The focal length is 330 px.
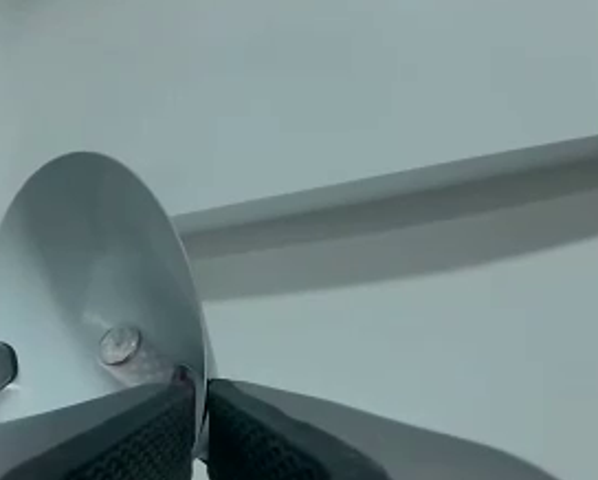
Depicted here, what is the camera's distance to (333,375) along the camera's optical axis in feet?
2.093

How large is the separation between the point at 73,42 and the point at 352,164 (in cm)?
83.7

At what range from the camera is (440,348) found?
0.628 m

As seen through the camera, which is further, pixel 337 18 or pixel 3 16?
pixel 3 16

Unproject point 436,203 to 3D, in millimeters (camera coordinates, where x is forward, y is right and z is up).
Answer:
(678, 278, 70)

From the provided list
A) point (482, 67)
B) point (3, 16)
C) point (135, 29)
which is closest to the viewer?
point (482, 67)

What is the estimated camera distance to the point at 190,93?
0.606 metres

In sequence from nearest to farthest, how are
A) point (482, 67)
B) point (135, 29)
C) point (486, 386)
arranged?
1. point (482, 67)
2. point (486, 386)
3. point (135, 29)

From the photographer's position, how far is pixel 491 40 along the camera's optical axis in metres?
0.558

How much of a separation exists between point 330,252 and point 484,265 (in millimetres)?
303

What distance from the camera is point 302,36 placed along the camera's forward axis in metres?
0.602

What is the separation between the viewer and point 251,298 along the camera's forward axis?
679 mm

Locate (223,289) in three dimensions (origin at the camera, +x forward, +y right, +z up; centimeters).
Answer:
(68.9, -15.7, -10.6)

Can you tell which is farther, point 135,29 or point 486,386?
point 135,29

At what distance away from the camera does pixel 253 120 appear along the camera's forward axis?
1.901 feet

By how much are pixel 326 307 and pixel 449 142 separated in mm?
368

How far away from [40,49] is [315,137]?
2.978 feet

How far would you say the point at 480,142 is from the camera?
528mm

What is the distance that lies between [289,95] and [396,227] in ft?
1.080

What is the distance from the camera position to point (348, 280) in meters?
0.668

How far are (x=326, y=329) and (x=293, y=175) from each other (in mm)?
306

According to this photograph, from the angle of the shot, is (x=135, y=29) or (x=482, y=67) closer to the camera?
(x=482, y=67)

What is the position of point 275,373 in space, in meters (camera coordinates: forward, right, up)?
(0.648, -0.038, -0.265)
